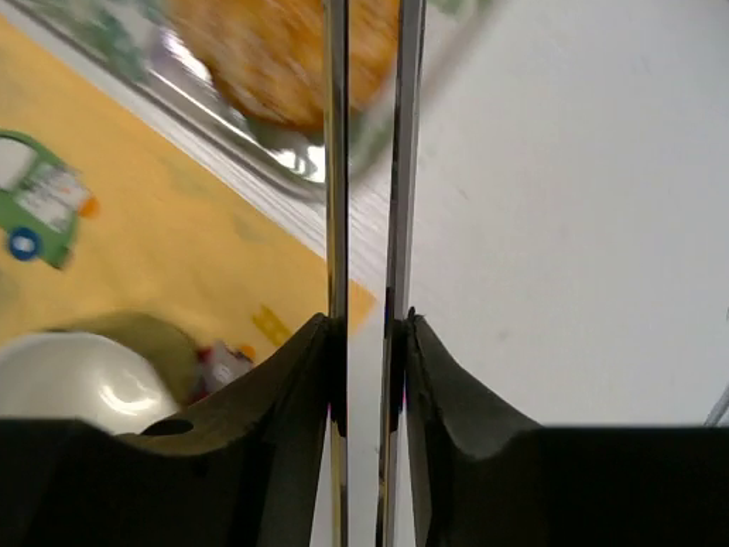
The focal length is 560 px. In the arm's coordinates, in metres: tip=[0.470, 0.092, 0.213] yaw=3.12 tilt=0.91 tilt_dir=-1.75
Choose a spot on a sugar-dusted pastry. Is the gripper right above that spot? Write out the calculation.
Sugar-dusted pastry: at (279, 16)
Where the gripper would land: (319, 293)
Gap right in the image ~ -0.026 m
Gap up in the image ~ 0.132 m
Image right, in the arm's axes = (cos(yaw), sin(yaw)) = (cos(3.12), sin(3.12)) = (-1.000, 0.022)
Image up, in the arm's axes = (-sin(yaw), cos(yaw)) = (-0.022, -1.000)
Move = gap right * image right + gap up * image up = -0.026 * (-1.000, 0.022) + 0.132 * (-0.022, -1.000) = (0.023, -0.133) m
Target = tip + move = (0.470, 0.092) + (0.023, -0.133) = (0.493, -0.041) m
Length of the move = sqrt(0.023**2 + (-0.133)**2) = 0.135 m
Lined up (within 0.02 m)? 0.135 >= 0.02, so no
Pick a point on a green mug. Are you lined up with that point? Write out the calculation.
Green mug: at (67, 369)
Where the gripper would land: (319, 293)
Gap right in the image ~ -0.106 m
Gap up in the image ~ -0.025 m
Image right, in the arm's axes = (cos(yaw), sin(yaw)) = (cos(3.12), sin(3.12)) = (-1.000, 0.022)
Image up, in the arm's axes = (-sin(yaw), cos(yaw)) = (-0.022, -1.000)
Move = gap right * image right + gap up * image up = -0.106 * (-1.000, 0.022) + (-0.025) * (-0.022, -1.000) = (0.107, 0.023) m
Target = tip + move = (0.470, 0.092) + (0.107, 0.023) = (0.577, 0.115) m
Length of the move = sqrt(0.107**2 + 0.023**2) = 0.109 m
Lined up (within 0.02 m)? 0.109 >= 0.02, so no
